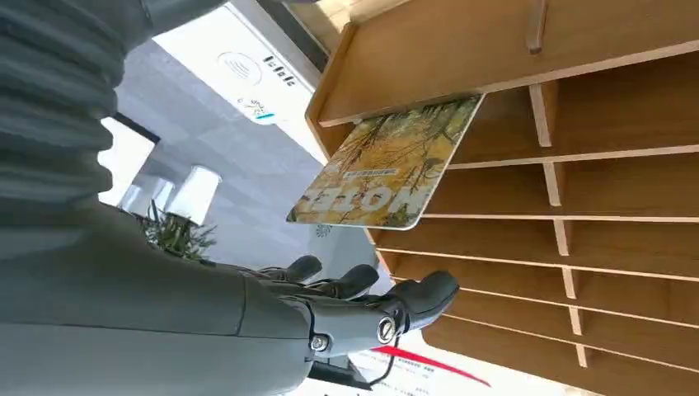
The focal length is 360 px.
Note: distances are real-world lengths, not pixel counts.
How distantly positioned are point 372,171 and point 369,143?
0.020m

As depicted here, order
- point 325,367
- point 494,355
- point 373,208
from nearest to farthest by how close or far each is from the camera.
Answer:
1. point 373,208
2. point 494,355
3. point 325,367

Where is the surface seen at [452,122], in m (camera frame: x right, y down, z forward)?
(0.032, -0.024, 0.110)

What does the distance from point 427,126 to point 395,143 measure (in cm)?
1.2

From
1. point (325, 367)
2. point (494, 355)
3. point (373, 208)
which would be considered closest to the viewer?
point (373, 208)

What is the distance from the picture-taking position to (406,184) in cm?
9.7

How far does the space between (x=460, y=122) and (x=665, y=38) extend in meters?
0.049

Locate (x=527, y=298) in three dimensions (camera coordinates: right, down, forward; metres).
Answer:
(0.080, 0.044, 0.160)

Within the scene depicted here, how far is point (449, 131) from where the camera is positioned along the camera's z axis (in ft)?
0.349

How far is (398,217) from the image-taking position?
8.9cm

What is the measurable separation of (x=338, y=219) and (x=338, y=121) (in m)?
0.068

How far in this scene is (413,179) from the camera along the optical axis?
0.320 ft

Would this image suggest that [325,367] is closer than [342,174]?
No

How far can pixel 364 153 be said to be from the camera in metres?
0.124

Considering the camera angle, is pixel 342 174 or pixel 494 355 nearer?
pixel 342 174

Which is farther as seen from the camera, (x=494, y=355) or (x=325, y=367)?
(x=325, y=367)

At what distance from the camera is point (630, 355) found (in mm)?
146

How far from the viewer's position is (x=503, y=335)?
0.680ft

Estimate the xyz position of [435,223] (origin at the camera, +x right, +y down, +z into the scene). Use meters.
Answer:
(0.044, 0.012, 0.185)

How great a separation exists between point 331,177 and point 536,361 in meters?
0.157

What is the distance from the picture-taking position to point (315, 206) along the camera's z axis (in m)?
0.113

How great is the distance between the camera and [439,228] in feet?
0.597

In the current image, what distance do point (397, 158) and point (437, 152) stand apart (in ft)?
0.044
